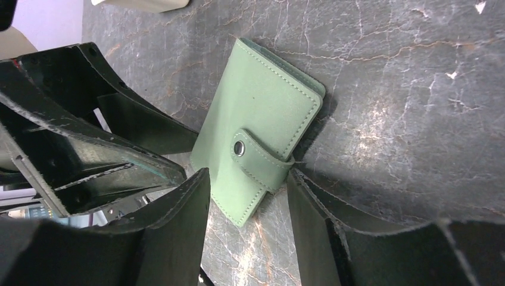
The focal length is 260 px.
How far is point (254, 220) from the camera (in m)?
0.178
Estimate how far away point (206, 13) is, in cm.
21.7
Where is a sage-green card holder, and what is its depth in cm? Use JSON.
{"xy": [267, 101], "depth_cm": 14.8}
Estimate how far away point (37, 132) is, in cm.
15.2
